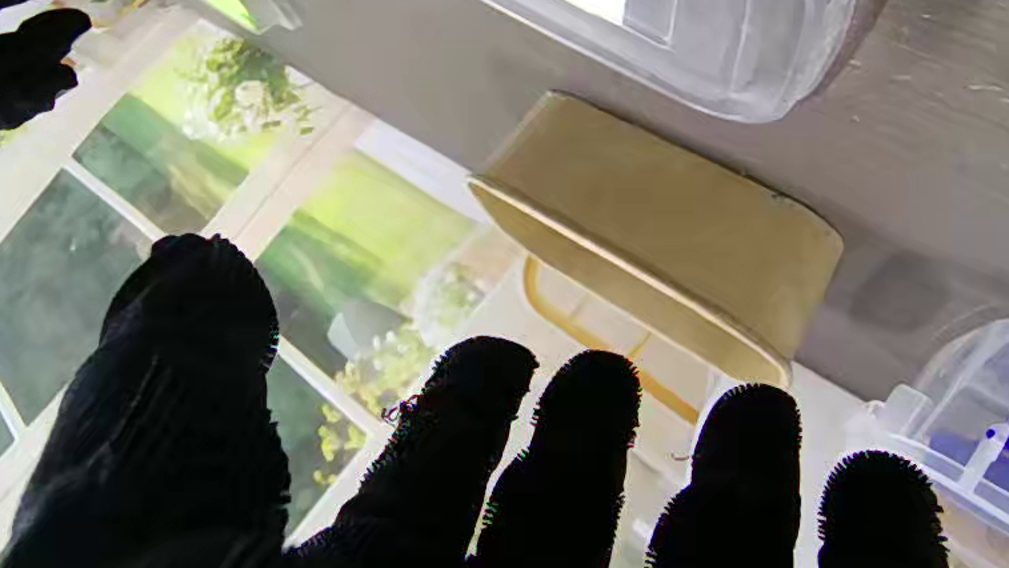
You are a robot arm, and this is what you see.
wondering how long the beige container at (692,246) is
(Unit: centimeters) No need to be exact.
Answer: 14 centimeters
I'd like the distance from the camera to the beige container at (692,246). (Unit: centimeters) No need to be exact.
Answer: 28 centimeters
